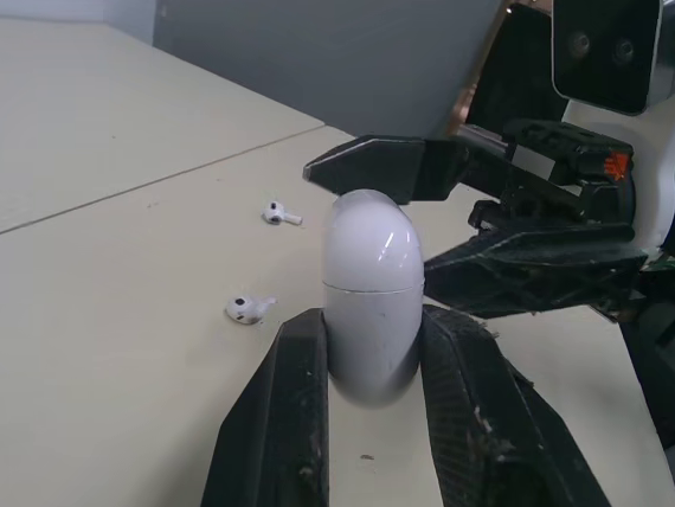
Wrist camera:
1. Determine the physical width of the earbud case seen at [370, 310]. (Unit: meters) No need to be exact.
Maybe 0.02 m.
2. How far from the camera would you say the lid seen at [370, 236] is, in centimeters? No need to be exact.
That's 8 cm.
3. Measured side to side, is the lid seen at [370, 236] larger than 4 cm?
no
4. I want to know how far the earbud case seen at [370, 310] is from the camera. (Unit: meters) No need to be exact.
About 0.08 m.
